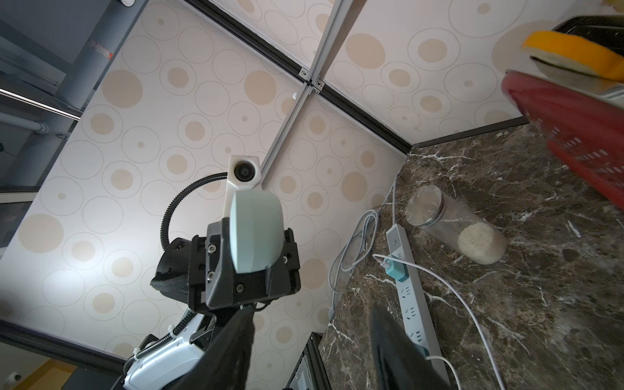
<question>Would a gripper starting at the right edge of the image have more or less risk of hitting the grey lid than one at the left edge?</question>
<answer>more</answer>
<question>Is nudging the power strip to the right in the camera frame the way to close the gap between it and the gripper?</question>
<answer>no</answer>
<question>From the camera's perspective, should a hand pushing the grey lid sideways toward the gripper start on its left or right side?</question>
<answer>right</answer>
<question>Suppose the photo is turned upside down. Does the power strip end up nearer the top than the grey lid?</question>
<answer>yes</answer>
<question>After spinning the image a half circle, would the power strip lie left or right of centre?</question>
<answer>left</answer>
